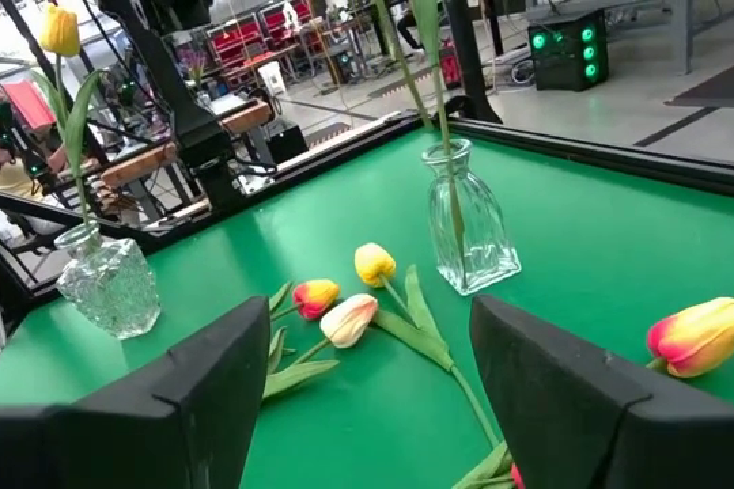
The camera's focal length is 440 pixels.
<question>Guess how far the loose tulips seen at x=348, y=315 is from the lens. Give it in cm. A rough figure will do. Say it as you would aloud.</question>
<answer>thirty-four centimetres</answer>
